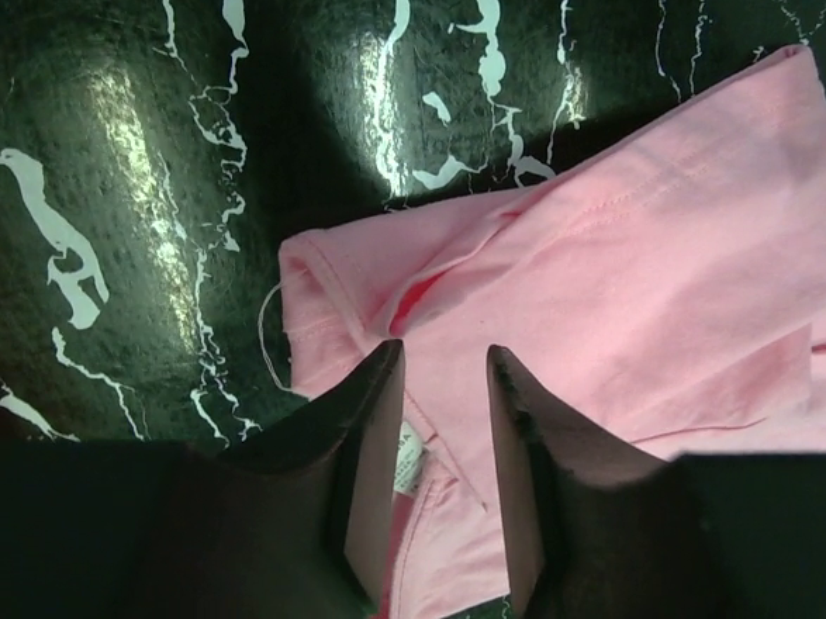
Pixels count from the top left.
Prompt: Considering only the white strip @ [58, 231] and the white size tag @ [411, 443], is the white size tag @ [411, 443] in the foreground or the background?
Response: the background

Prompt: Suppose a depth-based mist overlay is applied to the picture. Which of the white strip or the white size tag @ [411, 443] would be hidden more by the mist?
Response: the white size tag

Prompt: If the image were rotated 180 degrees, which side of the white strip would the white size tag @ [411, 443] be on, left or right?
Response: left

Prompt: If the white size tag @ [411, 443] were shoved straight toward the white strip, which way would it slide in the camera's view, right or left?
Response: left

